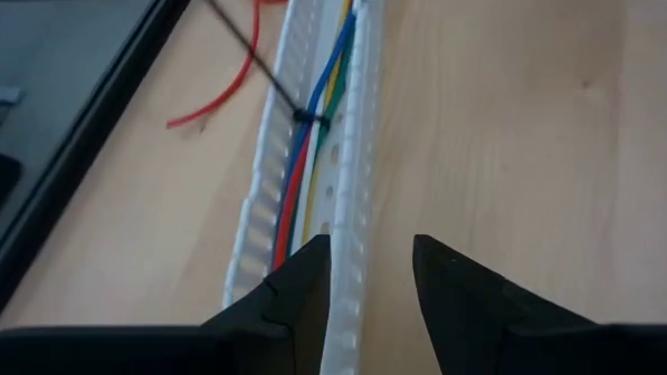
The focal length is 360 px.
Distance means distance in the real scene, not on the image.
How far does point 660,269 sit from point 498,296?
13.4 cm

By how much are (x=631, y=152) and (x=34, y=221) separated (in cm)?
37.1

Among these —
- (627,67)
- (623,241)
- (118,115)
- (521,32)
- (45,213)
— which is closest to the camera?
(623,241)

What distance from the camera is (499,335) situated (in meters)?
0.059

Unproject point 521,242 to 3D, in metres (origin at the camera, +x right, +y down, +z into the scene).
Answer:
(0.089, 0.026, 0.168)

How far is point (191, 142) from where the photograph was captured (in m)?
0.264

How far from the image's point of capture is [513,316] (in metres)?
0.060

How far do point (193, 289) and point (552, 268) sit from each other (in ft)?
0.622

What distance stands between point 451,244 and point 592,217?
0.065m

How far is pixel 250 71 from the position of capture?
0.276 meters

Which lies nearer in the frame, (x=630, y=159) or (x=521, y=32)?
(x=630, y=159)

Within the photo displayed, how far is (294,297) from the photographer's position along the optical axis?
0.222 feet

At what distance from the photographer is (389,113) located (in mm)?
222

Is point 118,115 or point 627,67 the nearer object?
point 627,67

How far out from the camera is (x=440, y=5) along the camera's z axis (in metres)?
0.246

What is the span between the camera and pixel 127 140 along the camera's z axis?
0.287 meters

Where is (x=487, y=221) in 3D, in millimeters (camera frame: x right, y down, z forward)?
(77, 17, 177)
